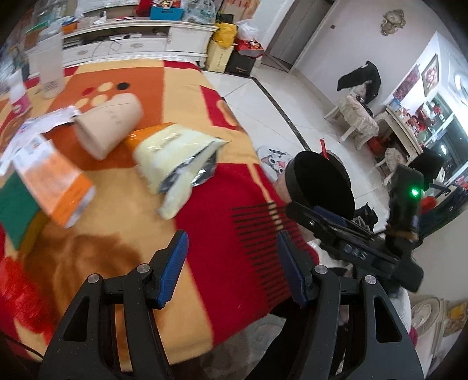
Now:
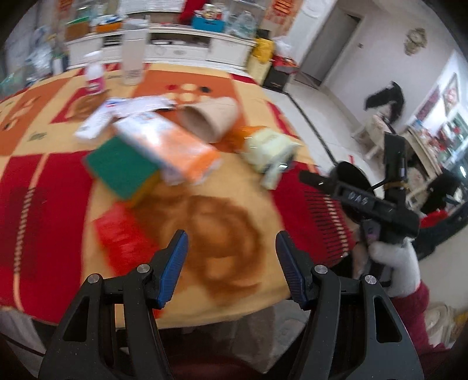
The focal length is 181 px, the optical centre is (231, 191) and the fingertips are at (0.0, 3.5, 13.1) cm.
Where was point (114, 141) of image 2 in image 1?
[13, 177]
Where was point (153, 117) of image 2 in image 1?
[41, 142]
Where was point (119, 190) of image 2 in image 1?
[12, 237]
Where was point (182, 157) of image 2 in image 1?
[51, 194]
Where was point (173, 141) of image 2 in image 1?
[47, 173]
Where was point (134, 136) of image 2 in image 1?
[21, 171]
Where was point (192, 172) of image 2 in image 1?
[57, 214]
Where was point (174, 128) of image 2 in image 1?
[54, 153]
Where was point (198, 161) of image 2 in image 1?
[65, 197]
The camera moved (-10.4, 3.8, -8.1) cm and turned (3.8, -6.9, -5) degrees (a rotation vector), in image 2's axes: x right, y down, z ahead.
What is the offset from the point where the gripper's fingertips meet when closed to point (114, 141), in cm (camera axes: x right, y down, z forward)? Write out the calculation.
Match in image 1: (13, 177)
Lens distortion: too large to triangulate
Depth ≈ 20.9 cm
Right of the camera ≈ -16.6 cm
Down from the camera ≈ -7.0 cm
From the fingertips = (right, down, depth) − fingertips = (-16.6, -7.0, 20.9) − (0.0, 3.5, 13.1) = (-16.6, -10.5, 7.8) cm
Between the fingers? no
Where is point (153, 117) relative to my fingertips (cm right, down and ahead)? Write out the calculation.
Match in image 1: (41, 142)
Lens distortion: too large to triangulate
Depth ≈ 23.4 cm
Right of the camera ≈ -11.6 cm
Down from the camera ≈ -11.0 cm
From the fingertips = (right, down, depth) − fingertips = (-11.6, -11.0, 23.4) − (0.0, 3.5, 13.1) = (-11.6, -14.5, 10.3) cm
Between the fingers? no
